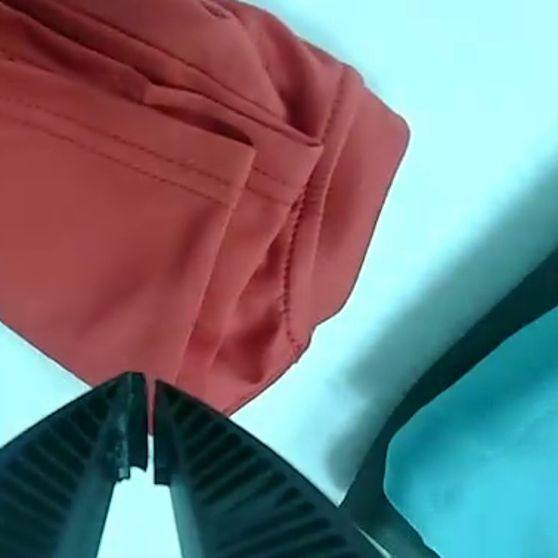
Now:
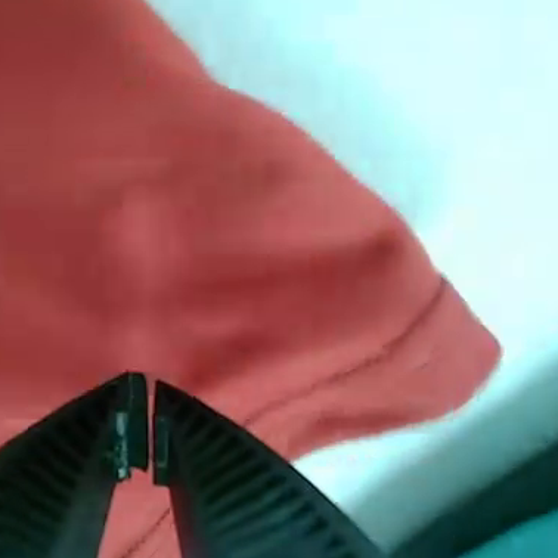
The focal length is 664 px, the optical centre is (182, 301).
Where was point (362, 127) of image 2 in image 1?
[343, 16]
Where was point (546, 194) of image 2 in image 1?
[489, 60]
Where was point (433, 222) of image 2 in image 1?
[405, 91]
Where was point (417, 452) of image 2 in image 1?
[415, 302]
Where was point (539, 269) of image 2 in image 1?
[492, 125]
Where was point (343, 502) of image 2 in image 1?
[359, 357]
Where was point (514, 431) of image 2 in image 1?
[492, 274]
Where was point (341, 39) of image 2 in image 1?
out of view
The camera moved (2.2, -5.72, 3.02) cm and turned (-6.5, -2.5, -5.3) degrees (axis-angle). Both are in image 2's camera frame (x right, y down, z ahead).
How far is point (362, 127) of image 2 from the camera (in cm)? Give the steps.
Same point in image 1: (343, 16)
Lens distortion: small
Corrected for the turn = (343, 16) rotated by (6.5, 2.5, 5.3) degrees = (415, -63)
Disparity in y = -63 − 127 = -190 px
Pixels from centre = -63 − 301 = -364 px
Depth = (focal length × move down − pixels from centre × move ahead) ÷ disparity = (664 × (-5.72) − (-364) × 3.02) ÷ (-190) = (-3798.08 − (-1099.28)) ÷ (-190) = -2698.8 ÷ (-190) = 14.2 cm
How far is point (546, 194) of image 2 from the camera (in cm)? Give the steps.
Same point in image 1: (489, 60)
Lens distortion: small
Corrected for the turn = (489, 60) rotated by (6.5, 2.5, 5.3) degrees = (567, -2)
Disparity in y = -2 − 194 = -196 px
Pixels from centre = -2 − 301 = -303 px
Depth = (focal length × move down − pixels from centre × move ahead) ÷ disparity = (664 × (-5.72) − (-303) × 3.02) ÷ (-196) = (-3798.08 − (-915.06)) ÷ (-196) = -2883.02 ÷ (-196) = 14.7 cm
